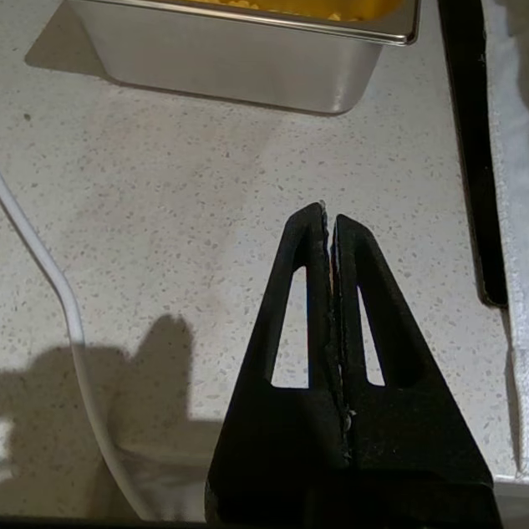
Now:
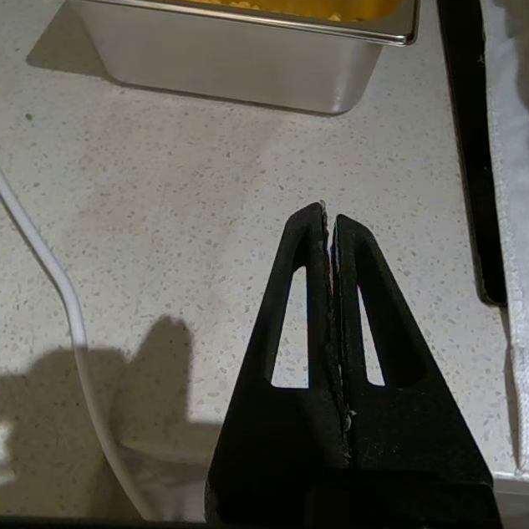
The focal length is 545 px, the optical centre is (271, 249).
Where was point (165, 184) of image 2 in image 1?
[164, 184]
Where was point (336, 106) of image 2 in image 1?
[336, 106]
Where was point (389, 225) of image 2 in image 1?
[390, 225]
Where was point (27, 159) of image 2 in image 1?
[25, 159]
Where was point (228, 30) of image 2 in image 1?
[227, 29]
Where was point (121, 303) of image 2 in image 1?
[120, 305]
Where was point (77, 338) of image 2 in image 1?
[75, 340]
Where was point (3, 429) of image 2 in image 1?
[2, 431]
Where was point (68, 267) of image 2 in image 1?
[67, 269]
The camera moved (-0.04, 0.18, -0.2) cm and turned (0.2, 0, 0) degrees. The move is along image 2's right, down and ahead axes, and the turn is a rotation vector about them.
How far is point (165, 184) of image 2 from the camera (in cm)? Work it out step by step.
In image 1: (164, 184)
Lens distortion: small
Without the rotation = (164, 184) rotated by (-0.2, 0, 0) degrees = (164, 186)
Parallax in y = 186 - 184 = 2 px, too small to triangulate
Depth ~ 36.7 cm
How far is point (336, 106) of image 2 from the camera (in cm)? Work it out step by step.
In image 1: (336, 106)
Lens distortion: small
Without the rotation = (336, 106) rotated by (-0.2, 0, 0) degrees = (336, 108)
Parallax in y = 108 - 106 = 2 px, too small to triangulate
Depth ~ 40.2 cm
